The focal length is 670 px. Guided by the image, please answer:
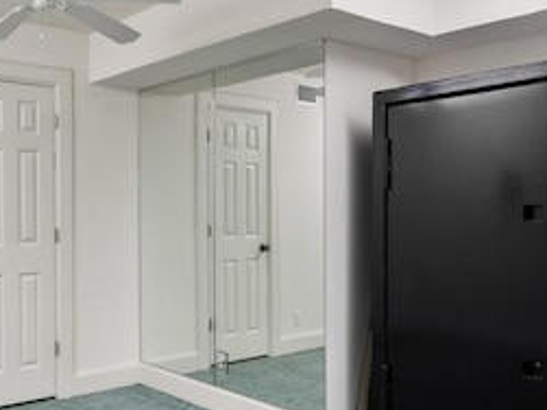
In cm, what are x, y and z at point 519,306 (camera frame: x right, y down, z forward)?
(98, 42, 296)

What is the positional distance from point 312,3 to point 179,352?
2491mm

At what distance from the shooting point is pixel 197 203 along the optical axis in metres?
4.38

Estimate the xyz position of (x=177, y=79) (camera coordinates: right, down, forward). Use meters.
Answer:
(-0.66, -0.84, 4.45)

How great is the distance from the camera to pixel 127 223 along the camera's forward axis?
4.67m

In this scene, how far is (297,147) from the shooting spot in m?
3.77

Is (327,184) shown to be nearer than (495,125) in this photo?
No

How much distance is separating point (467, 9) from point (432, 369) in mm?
1717

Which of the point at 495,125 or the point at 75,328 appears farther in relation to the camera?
the point at 75,328

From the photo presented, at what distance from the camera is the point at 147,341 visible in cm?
473

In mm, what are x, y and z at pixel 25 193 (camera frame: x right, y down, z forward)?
(-1613, -78, 4120)

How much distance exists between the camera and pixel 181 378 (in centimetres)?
438

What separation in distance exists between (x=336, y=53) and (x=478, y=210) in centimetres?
114

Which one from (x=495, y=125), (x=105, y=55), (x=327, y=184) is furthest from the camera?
(x=105, y=55)

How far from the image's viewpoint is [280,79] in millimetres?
3846

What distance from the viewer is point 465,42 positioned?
149 inches

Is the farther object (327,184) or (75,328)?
(75,328)

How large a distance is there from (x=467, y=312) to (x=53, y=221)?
2582 millimetres

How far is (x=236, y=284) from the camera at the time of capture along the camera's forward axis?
416 cm

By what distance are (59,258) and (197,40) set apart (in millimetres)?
1731

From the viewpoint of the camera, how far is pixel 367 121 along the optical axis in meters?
3.85

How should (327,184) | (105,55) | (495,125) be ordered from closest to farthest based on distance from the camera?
(495,125), (327,184), (105,55)

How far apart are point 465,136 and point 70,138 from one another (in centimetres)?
249
